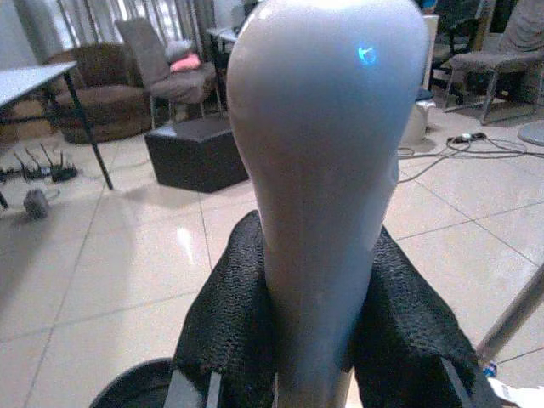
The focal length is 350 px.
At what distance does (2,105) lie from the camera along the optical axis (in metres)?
0.94

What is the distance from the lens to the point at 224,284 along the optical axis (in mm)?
61

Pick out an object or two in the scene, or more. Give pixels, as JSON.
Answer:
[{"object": "broom handle", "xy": [327, 170]}]

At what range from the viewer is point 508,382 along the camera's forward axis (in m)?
0.84

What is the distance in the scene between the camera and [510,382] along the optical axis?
83.6 cm

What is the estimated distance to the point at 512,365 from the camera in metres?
0.86

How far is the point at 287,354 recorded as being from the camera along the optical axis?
0.07 m

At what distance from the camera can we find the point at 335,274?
0.06 meters

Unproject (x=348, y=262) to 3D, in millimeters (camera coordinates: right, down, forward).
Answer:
(12, 9, 55)

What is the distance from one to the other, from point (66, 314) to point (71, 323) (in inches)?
2.00

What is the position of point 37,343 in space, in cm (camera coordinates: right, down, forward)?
(-69.8, 40.9, 101.6)

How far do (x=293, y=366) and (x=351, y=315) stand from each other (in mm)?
18

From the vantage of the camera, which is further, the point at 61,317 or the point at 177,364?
the point at 61,317

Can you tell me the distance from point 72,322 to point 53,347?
85mm

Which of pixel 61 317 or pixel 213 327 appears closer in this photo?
pixel 213 327

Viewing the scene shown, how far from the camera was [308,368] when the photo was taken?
0.07 meters
